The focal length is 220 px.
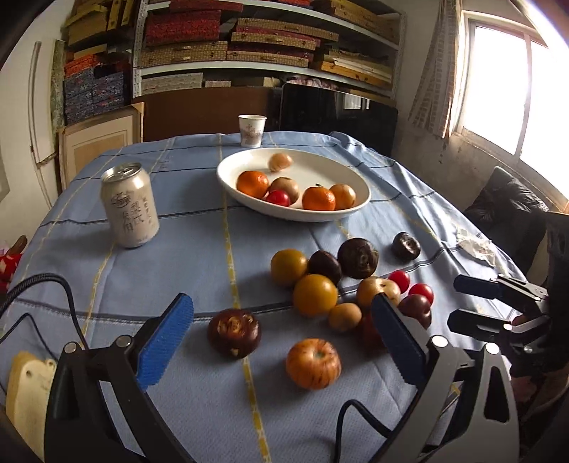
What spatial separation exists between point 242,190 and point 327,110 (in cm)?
126.9

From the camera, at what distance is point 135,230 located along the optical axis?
0.686 ft

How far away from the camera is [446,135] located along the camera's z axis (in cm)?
105.4

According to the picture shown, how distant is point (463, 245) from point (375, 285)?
278 mm

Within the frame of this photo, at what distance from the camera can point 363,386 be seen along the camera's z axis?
0.13 metres

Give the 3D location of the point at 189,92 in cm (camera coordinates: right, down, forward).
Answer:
(-54.9, -84.8, 101.7)

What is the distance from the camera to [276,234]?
0.27 metres

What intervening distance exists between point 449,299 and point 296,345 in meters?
0.21

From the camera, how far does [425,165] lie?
1350mm

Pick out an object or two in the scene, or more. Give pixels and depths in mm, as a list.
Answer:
- table (178, 256): 224 mm
- striped apple (313, 363): 124 mm
- white bowl (356, 208): 276 mm
- dark fruit (234, 332): 147 mm
- can (130, 205): 190 mm

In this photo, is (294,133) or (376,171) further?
(294,133)

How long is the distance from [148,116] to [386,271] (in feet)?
4.62

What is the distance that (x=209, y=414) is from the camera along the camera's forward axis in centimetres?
10.7

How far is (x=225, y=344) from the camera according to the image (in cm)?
14.1

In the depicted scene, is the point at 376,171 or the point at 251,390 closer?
the point at 251,390

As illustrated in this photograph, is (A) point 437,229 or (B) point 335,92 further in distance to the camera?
(B) point 335,92

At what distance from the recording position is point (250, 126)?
506 millimetres

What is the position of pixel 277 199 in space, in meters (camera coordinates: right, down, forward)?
(-0.005, -0.044, 0.269)
